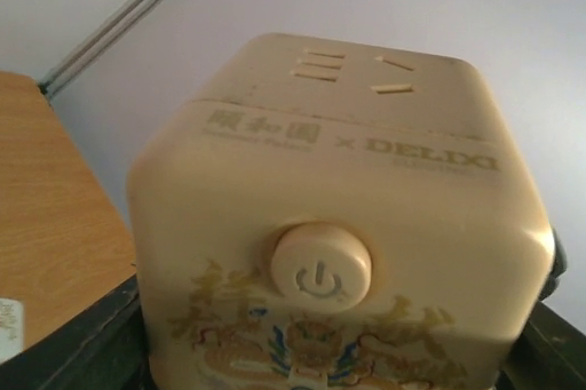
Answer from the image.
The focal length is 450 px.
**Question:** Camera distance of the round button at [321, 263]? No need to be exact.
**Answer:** 0.06 m

